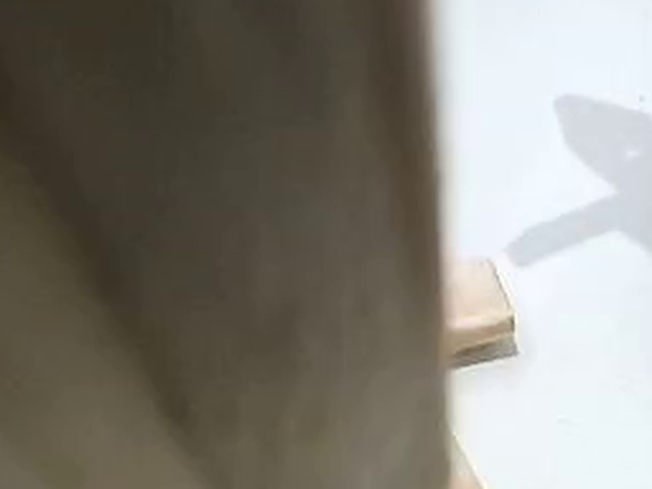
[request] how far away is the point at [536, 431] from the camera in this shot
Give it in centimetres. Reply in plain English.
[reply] The point at [536, 431] sits about 22.1 cm away.
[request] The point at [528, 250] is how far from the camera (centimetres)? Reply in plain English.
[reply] The depth is 29.1 cm.
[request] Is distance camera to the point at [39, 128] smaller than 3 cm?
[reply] no
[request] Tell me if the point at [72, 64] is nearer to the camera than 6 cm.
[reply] no
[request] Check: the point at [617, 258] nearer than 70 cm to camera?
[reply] yes
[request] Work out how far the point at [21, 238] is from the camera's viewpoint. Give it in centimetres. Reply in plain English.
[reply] 7.3 cm from the camera.
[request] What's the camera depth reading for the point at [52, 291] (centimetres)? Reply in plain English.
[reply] Maybe 7.9 cm.
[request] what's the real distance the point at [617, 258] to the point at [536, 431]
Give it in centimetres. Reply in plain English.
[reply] Roughly 8.5 cm in a straight line.
